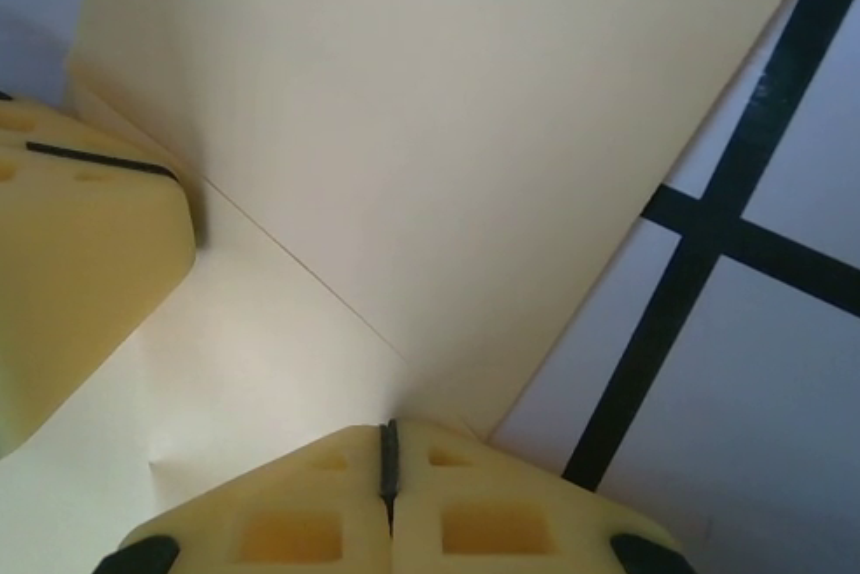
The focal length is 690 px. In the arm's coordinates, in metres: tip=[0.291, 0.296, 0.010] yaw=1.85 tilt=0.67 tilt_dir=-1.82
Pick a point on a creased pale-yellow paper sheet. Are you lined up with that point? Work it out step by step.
Creased pale-yellow paper sheet: pixel (425, 25)
Going straight down, the gripper lands at: (401, 456)
Error right in the picture ≈ 0.007 m
Error up in the picture ≈ 0.056 m
Picture right, in the arm's axes = (cos(yaw), sin(yaw)) = (cos(1.85), sin(1.85)) = (-0.276, 0.961)
Picture up, in the arm's axes = (-sin(yaw), cos(yaw)) = (-0.961, -0.276)
Move = error right * picture right + error up * picture up = 0.007 * (-0.276, 0.961) + 0.056 * (-0.961, -0.276) = (-0.056, -0.009) m
New position = tip + move = (0.291, 0.296) + (-0.056, -0.009) = (0.235, 0.287) m
Length of the move = sqrt((-0.056)^2 + (-0.009)^2) = 0.057 m
Lined up (within 0.02 m)? 0.057 >= 0.02, so no
